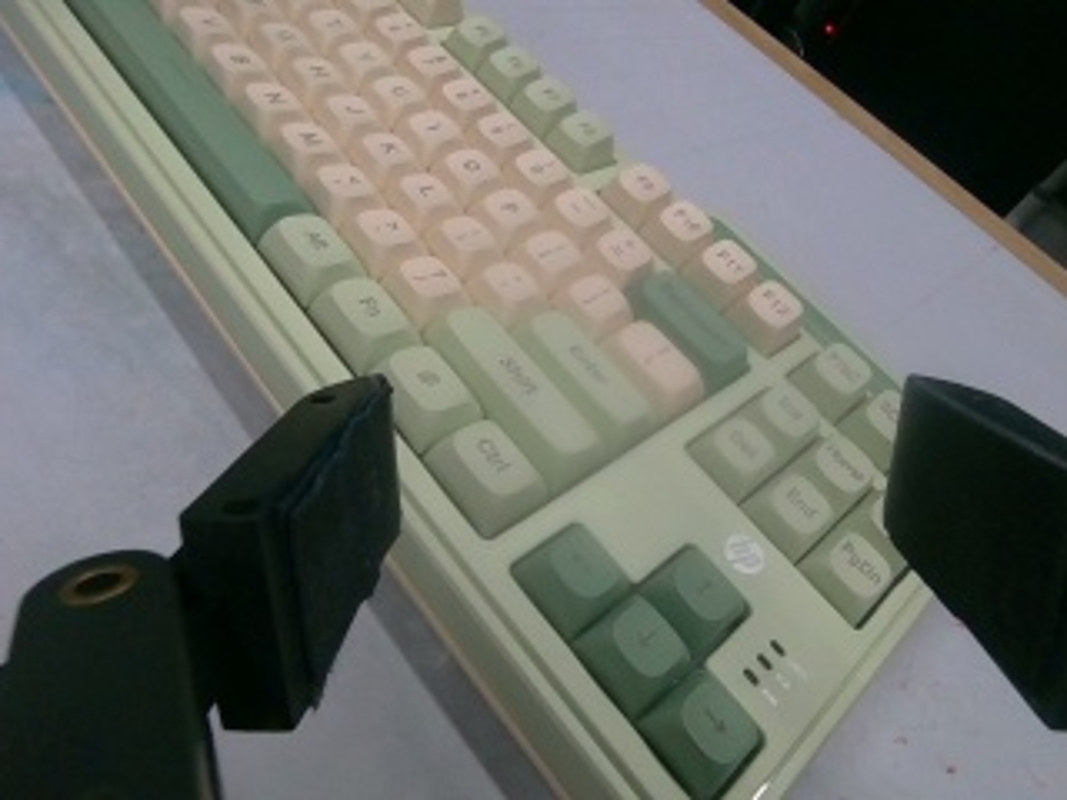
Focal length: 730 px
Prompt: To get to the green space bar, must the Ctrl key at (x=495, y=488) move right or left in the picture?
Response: left

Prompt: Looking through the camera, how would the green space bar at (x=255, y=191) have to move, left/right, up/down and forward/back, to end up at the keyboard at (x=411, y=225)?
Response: right: 35 millimeters, then down: 4 millimeters, then forward: 17 millimeters

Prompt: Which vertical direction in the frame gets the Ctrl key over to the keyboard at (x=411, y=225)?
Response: up

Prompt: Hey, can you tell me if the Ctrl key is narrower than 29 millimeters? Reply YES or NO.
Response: YES

